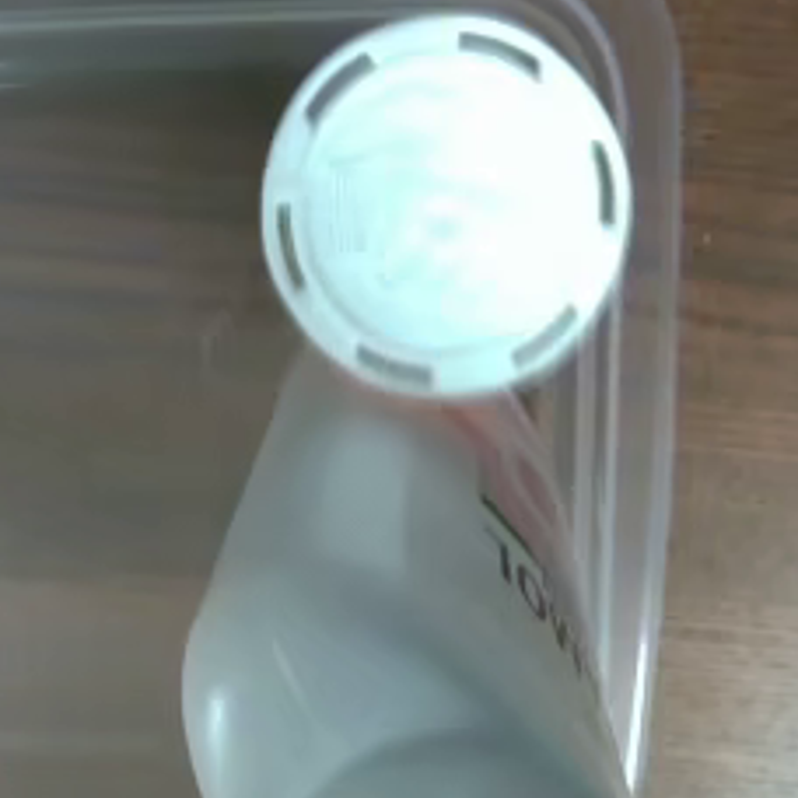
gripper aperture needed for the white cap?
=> 3.4 centimeters
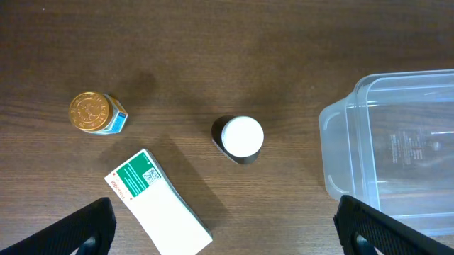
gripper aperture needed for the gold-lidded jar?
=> 3.9 centimeters
